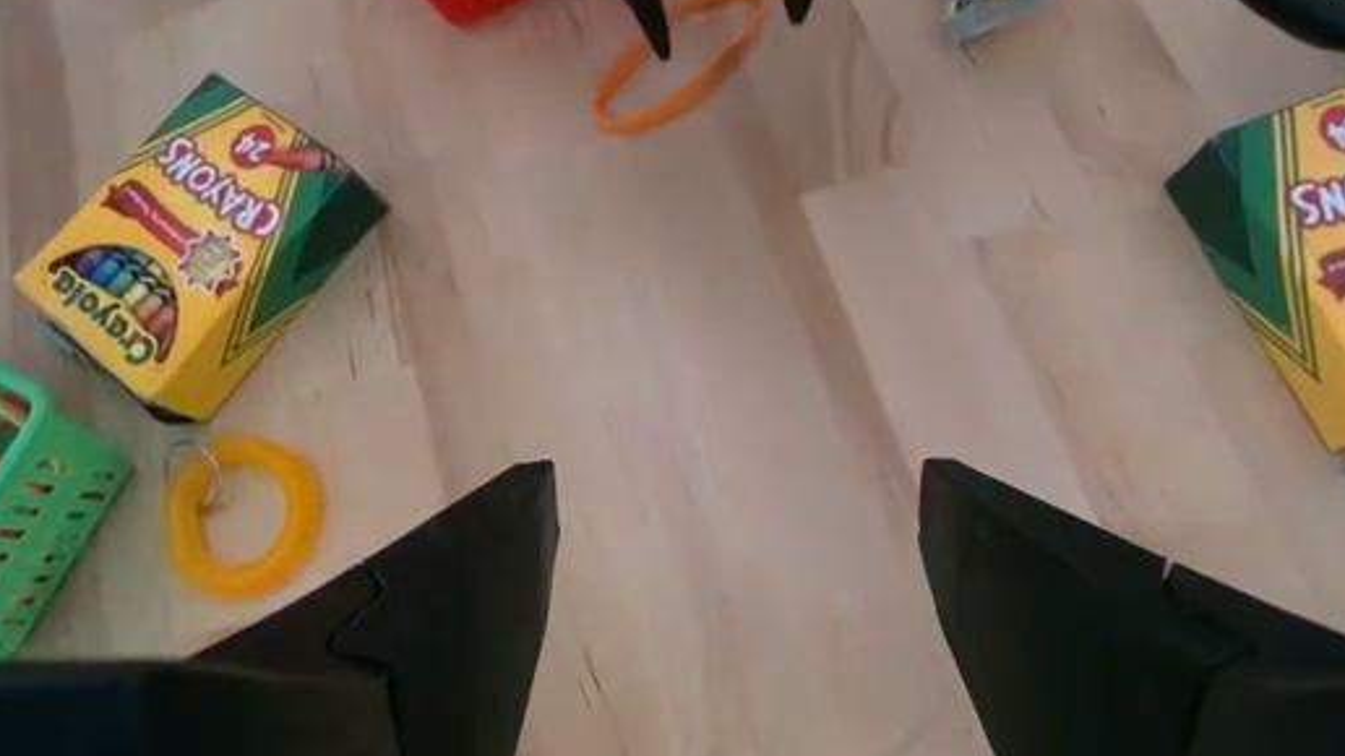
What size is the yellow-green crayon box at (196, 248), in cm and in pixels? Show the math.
Physical span ≈ 9.7 cm
Endpoints: (97, 364), (298, 131)
Span in the image = sqrt((298 - 97)^2 + (364 - 131)^2) = 308 px
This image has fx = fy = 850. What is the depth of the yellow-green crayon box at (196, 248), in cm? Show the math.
Depth = focal length * physical span / span in the image = 850 * 9.7 / 308 = 26.8 cm
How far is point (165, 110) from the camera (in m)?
0.32
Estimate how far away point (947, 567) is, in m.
0.10
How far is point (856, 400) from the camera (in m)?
0.26
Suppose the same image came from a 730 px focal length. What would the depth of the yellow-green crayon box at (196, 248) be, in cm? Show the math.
Depth = focal length * physical span / span in the image = 730 * 9.7 / 308 = 23.0 cm
